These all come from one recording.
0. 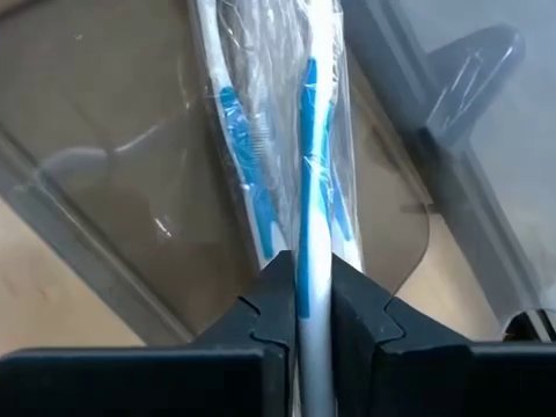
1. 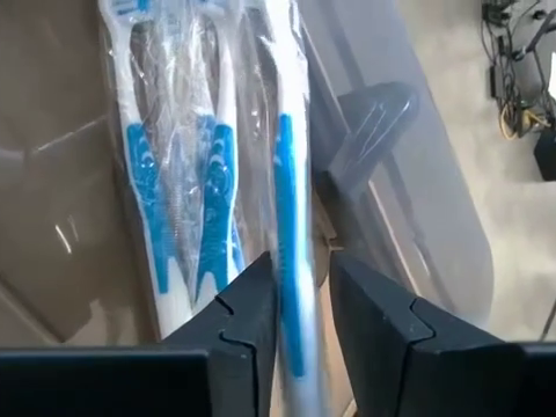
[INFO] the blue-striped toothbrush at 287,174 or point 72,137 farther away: Point 72,137
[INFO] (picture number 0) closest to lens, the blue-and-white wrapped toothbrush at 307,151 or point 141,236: The blue-and-white wrapped toothbrush at 307,151
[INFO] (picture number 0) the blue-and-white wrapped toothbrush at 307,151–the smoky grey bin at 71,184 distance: 3.0 inches
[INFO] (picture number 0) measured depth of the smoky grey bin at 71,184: 4.7 inches
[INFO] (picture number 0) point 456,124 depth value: 6.4 inches
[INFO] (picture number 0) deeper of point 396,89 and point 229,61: Point 396,89
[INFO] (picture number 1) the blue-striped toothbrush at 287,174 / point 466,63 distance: 91.8 inches
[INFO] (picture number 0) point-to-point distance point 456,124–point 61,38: 6.0 inches
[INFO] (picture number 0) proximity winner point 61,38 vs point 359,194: Point 61,38
